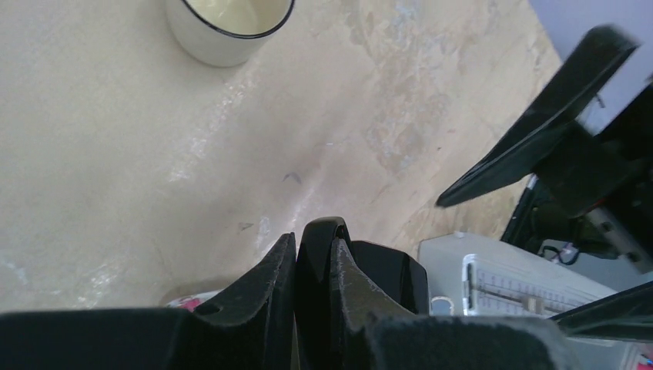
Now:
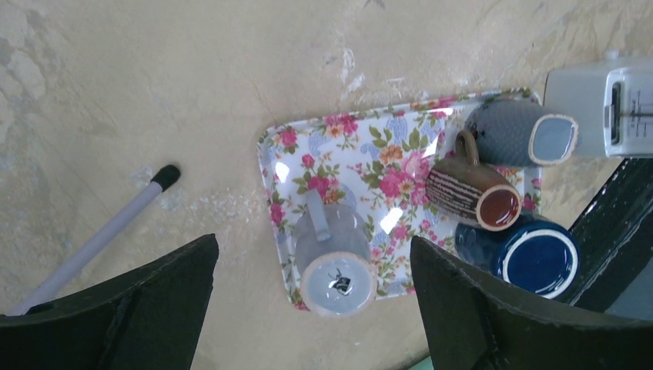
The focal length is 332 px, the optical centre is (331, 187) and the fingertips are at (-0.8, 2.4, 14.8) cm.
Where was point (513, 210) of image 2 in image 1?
out of view
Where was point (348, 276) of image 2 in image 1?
out of view
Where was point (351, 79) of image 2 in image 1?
[265, 244]
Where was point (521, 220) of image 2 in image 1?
out of view
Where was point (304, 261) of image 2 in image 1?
out of view
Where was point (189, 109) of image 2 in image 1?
[62, 277]
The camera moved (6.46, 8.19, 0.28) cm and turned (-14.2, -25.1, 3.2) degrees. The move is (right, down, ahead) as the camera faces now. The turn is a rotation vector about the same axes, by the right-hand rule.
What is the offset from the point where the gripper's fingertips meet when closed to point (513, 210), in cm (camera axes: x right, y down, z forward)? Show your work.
Same point in image 1: out of view, so can't triangulate
Estimated depth ≈ 28.2 cm
Right of the camera ≈ 15.6 cm
Down from the camera ≈ 1.9 cm
From the fingertips = (right, down, depth) − fingertips = (15.6, 1.9, 28.2) − (-0.8, 2.4, 14.8) = (16.4, -0.5, 13.4) cm
If I closed now, would that point be between the fingertips? no
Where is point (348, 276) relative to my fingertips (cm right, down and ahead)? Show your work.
Same point in image 1: out of view, so can't triangulate
Estimated depth ≈ 28.1 cm
Right of the camera = (x − centre x) × depth / focal length = (348 − 331) × 28.1 / 332 = 1.4 cm
Down from the camera = (y − centre y) × depth / focal length = (276 − 187) × 28.1 / 332 = 7.5 cm
From the fingertips = (right, down, depth) − fingertips = (1.4, 7.5, 28.1) − (-0.8, 2.4, 14.8) = (2.2, 5.1, 13.3) cm
If I closed now, would that point be between the fingertips? no
